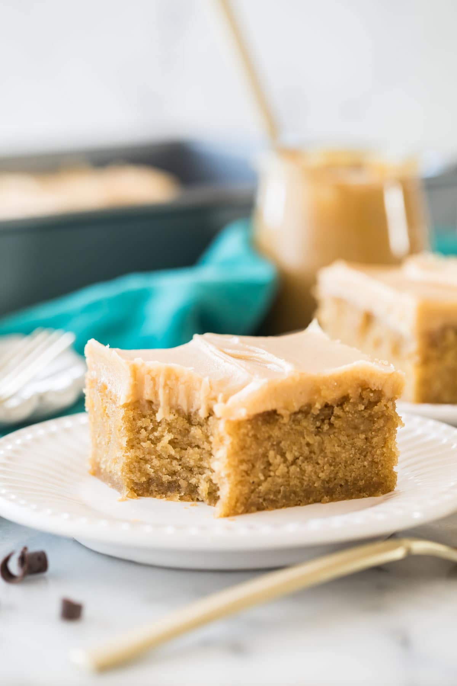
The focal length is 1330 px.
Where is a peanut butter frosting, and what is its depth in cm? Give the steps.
Pixel: (241, 374)
Edge pixels: (90, 374), (400, 374)
Apparent span = 400 - 90 = 310 px
Real span ≈ 8.2 cm
Depth = focal length · real span / apparent span = 1330 · 8.2 / 310 = 35.2 cm
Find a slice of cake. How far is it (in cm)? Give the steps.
Pixel: (245, 420)
Edge pixels: (91, 418), (398, 423)
Apparent span = √((398 - 91)² + (423 - 418)²) = 307 px
Real span ≈ 8.2 cm
Depth = focal length · real span / apparent span = 1330 · 8.2 / 307 = 35.5 cm
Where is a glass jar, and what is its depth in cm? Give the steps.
Pixel: (333, 220)
Edge pixels: (270, 257), (416, 169)
Apparent span = √((416 - 270)² + (257 - 169)²) = 170 px
Real span ≈ 7.5 cm
Depth = focal length · real span / apparent span = 1330 · 7.5 / 170 = 58.7 cm
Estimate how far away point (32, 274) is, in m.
0.602
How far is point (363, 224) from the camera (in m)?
0.580
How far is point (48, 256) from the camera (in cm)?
60.5
